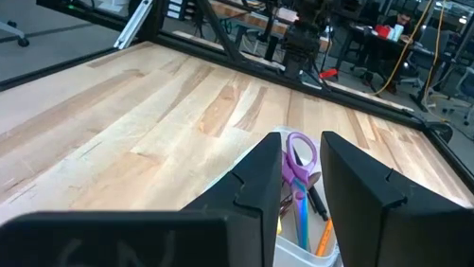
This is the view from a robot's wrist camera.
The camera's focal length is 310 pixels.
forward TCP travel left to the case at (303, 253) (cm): 10.0
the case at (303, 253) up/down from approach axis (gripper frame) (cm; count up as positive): -15.9
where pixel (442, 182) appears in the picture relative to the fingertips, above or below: below
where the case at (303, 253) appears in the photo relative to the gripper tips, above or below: below
